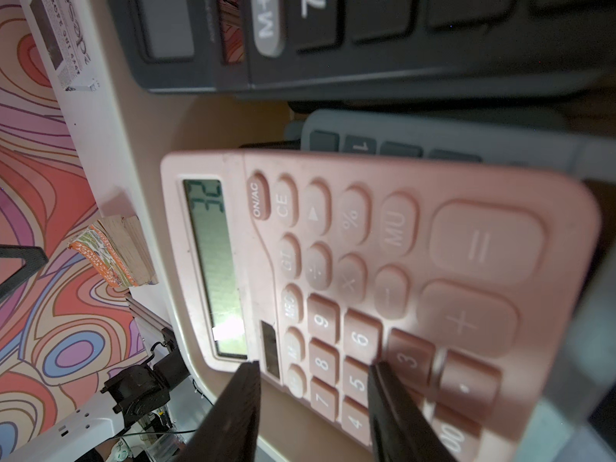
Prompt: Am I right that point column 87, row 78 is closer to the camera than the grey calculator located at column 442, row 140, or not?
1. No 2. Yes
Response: 1

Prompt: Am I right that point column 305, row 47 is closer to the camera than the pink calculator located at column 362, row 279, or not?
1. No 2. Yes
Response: 2

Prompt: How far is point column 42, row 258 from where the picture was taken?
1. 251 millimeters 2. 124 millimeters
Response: 1

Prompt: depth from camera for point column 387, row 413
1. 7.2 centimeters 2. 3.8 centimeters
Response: 1

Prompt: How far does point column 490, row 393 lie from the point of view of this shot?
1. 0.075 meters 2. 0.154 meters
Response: 1

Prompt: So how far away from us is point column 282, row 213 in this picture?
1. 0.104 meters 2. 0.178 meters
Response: 1

